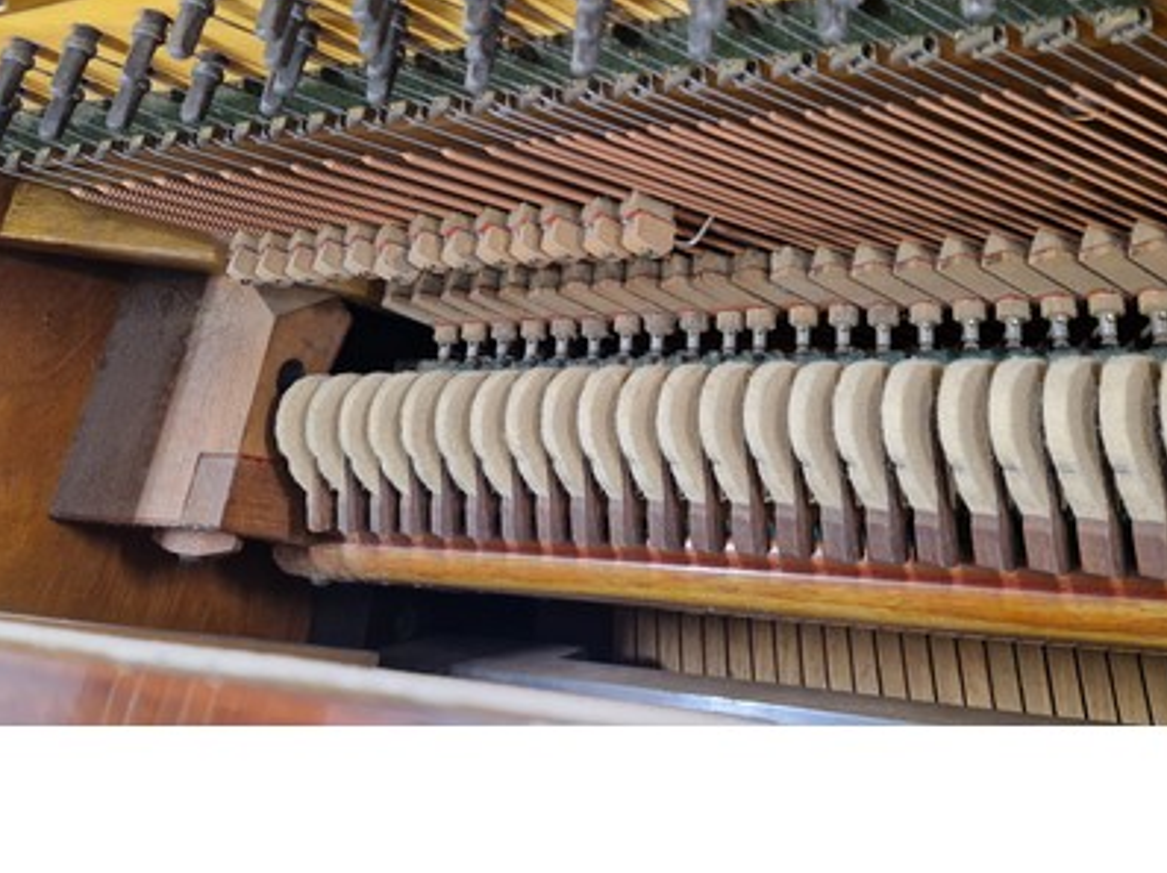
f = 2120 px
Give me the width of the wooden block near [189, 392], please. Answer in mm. about 78 mm
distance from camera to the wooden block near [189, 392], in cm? about 82.0 cm
